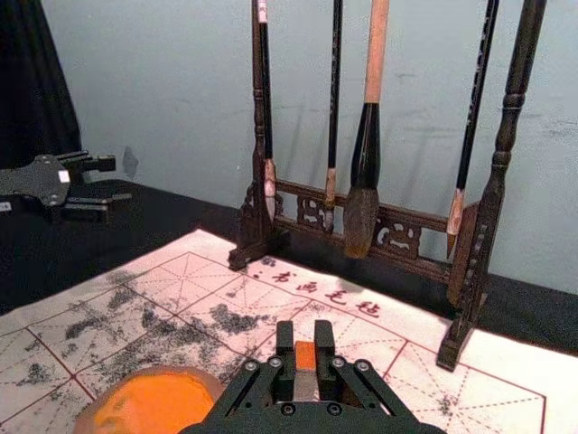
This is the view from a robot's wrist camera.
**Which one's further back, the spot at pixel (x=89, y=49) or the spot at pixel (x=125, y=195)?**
the spot at pixel (x=89, y=49)

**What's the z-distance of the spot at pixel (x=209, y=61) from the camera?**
Its depth is about 57.5 cm.

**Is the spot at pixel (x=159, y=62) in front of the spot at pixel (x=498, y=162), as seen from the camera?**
No

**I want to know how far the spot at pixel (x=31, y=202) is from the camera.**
About 32.4 cm.

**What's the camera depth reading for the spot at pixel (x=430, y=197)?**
Close to 43.4 cm.

